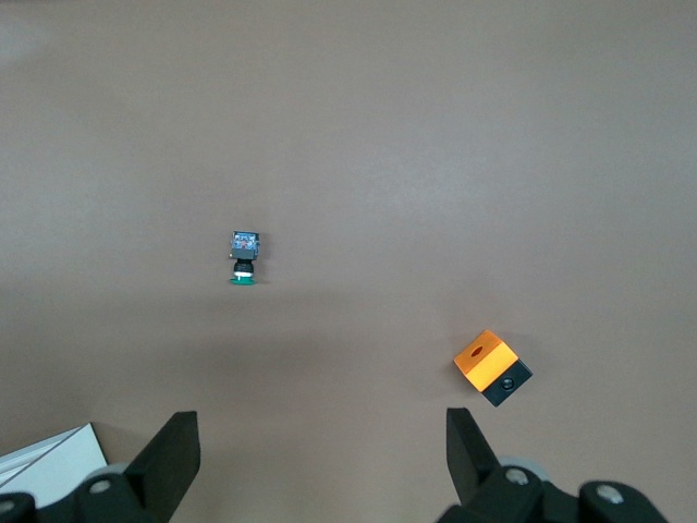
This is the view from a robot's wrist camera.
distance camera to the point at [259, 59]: 0.619 metres.
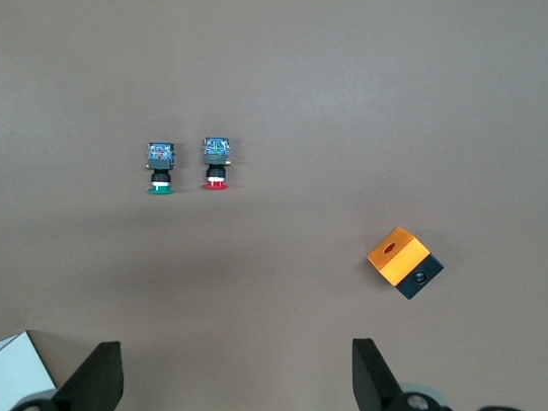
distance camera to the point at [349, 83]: 0.597 metres.
